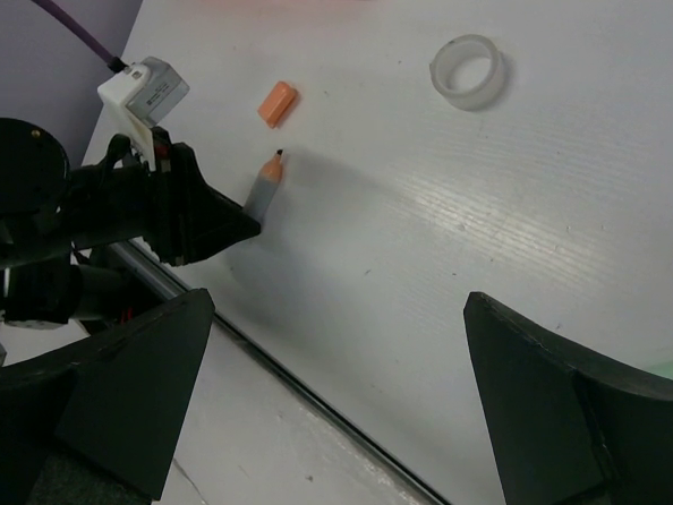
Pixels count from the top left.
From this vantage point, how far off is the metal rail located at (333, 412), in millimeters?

356

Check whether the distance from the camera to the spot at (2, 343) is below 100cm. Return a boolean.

True

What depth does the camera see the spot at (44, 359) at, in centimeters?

8.9

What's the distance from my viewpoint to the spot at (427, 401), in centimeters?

31.1

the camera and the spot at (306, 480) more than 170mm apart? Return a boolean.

True

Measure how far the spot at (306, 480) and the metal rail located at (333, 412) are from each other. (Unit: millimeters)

58

